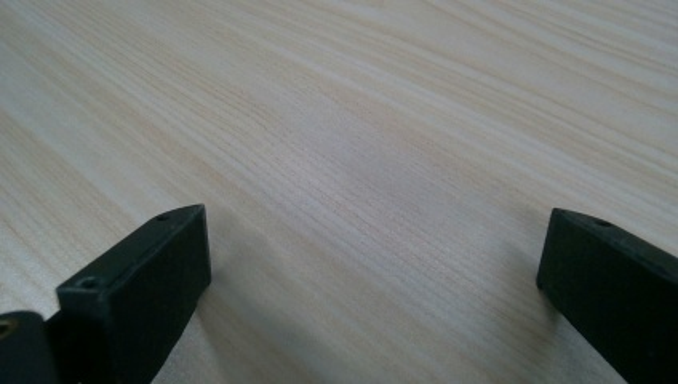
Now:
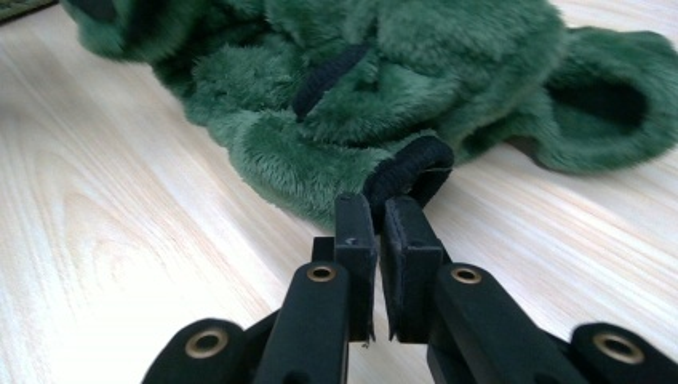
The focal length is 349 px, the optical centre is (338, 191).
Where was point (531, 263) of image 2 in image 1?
[385, 106]
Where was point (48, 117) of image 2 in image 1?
out of view
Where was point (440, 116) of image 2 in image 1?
out of view
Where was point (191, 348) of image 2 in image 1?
on the gripper
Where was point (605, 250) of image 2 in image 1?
[459, 88]
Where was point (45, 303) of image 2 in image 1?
out of view
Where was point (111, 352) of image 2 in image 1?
out of view
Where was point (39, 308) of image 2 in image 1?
out of view
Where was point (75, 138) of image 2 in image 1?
out of view
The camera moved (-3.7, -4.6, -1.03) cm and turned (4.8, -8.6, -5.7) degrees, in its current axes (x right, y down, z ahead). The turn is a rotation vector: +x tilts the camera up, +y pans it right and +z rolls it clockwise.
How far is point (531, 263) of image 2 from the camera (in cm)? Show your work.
In image 1: (385, 106)
Lens distortion: small
Corrected for the turn = (385, 106) rotated by (-4.8, 8.6, 5.7) degrees = (446, 142)
Shift in y = 142 − 263 = -121 px
Pixels from centre = 142 − 191 = -49 px
Depth = (focal length × move down − pixels from centre × move ahead) / shift = (349 × (-4.6) − (-49) × (-1.03)) / (-121) = (-1605.4 − 50.47) / (-121) = -1655.87 / (-121) = 13.7 cm
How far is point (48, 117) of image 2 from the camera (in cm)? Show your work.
In image 1: out of view, so can't triangulate
Depth by eye ≈ 20.7 cm
